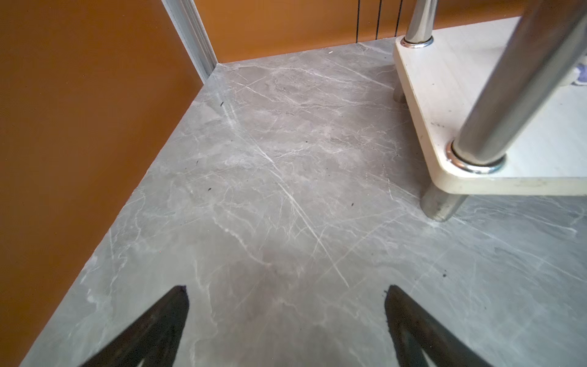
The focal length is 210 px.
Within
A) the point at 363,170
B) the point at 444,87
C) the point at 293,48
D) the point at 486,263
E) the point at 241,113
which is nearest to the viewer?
the point at 486,263

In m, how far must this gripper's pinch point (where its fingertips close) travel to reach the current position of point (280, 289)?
0.079

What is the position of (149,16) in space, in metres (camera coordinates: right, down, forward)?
(-0.235, -0.260, 0.349)

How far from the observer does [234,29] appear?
1.452ft

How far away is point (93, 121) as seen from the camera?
26.4 cm

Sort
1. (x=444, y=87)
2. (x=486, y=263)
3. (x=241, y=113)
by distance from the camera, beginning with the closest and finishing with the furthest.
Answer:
(x=486, y=263) → (x=444, y=87) → (x=241, y=113)

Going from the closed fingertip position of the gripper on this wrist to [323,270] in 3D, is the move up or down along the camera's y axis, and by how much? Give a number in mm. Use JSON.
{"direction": "down", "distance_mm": 19}

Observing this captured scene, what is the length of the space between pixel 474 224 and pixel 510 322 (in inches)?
2.51

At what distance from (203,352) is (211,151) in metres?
0.213

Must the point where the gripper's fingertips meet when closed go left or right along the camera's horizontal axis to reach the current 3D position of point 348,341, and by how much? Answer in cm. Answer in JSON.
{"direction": "right", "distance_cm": 4.2}

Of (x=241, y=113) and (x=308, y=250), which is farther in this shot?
(x=241, y=113)

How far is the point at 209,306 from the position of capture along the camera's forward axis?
17.0 centimetres

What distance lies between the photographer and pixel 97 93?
26.8 cm

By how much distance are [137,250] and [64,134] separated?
15.6 centimetres

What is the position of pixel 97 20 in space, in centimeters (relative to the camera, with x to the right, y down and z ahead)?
(-24.9, -19.7, 27.0)

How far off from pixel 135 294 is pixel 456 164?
274 millimetres

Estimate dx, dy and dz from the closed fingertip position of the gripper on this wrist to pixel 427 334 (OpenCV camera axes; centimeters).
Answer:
(4.8, -0.2, -2.6)

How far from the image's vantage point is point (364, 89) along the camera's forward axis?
30.3 cm

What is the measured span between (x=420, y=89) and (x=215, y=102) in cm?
31.2

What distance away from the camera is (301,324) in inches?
5.94

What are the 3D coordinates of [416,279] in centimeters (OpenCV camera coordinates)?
(9.6, 7.0, 15.3)

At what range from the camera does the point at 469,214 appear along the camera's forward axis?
0.565 ft

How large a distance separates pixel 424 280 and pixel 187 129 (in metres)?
0.353

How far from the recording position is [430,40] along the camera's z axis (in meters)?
0.216

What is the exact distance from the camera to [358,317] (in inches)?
5.77

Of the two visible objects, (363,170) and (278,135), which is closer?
(363,170)

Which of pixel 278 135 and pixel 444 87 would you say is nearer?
pixel 444 87
